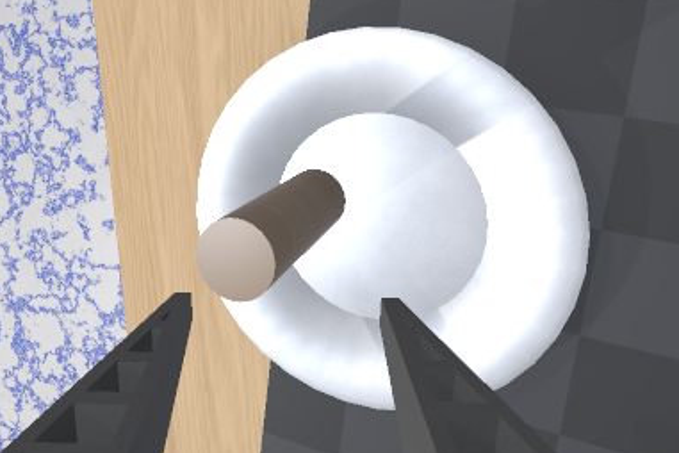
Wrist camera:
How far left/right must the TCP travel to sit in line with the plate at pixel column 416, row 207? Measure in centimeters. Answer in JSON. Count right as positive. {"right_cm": 5.5}
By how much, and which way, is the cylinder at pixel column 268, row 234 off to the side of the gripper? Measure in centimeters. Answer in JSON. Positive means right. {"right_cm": -0.6}
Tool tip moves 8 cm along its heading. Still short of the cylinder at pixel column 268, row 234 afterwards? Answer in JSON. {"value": false}
